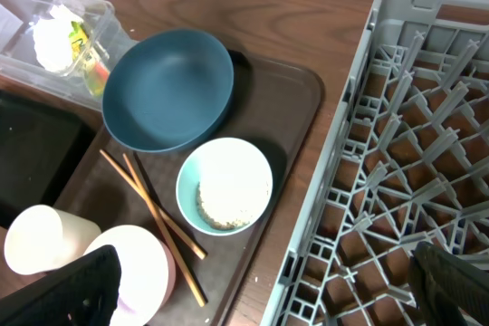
1. If only the right half of the picture were blacked out, would the dark-blue bowl near (x=168, y=86) be mostly blacked out too?
No
2. Is a rightward sweep from the image centre the one that risks meeting the dark-blue bowl near (x=168, y=86)?
No
